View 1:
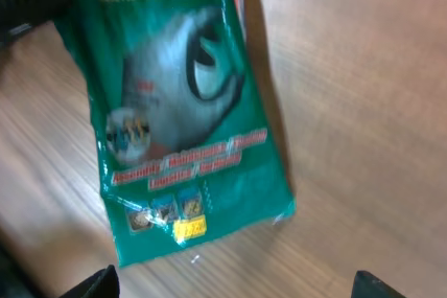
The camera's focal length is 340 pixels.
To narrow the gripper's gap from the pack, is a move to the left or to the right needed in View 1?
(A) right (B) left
(B) left
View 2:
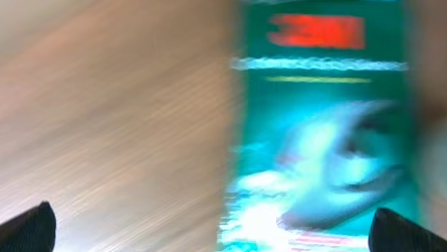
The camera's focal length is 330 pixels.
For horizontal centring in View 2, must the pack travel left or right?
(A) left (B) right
(A) left
